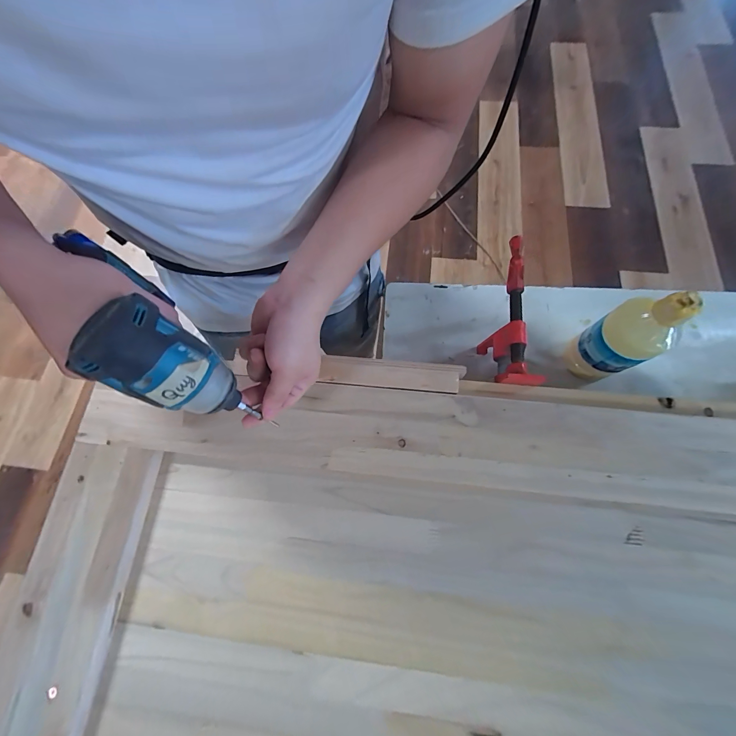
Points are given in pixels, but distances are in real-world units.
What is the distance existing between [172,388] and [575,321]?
53.6 cm

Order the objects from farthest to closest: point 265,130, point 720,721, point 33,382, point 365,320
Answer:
point 33,382, point 365,320, point 720,721, point 265,130

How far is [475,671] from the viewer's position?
1.000ft

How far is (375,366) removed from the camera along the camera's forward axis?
1.251ft

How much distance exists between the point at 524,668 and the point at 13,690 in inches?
19.13

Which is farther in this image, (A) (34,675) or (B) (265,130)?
(A) (34,675)

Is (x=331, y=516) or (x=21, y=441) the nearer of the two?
(x=331, y=516)

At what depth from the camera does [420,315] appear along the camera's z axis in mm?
521

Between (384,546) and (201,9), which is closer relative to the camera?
(201,9)

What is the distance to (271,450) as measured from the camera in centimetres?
37.3

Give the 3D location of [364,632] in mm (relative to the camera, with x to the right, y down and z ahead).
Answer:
(-3, 263, 319)

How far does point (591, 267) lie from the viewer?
4.440 feet

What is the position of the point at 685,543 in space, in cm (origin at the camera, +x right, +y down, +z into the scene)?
(32.1, 17.7, 32.4)

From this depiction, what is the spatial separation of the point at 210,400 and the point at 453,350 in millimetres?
353

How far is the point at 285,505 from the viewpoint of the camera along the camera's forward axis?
0.359 meters

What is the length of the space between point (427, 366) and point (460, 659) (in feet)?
0.962

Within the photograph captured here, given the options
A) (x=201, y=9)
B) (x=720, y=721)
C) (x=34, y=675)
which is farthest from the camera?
(x=34, y=675)

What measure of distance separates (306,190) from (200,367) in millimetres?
182

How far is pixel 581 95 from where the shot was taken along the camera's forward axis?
1.626 metres

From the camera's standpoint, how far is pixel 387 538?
0.342m

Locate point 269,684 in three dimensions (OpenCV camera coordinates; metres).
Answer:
(-0.096, 0.308, 0.312)

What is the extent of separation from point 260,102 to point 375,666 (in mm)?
469

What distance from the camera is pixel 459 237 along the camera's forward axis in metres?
1.437
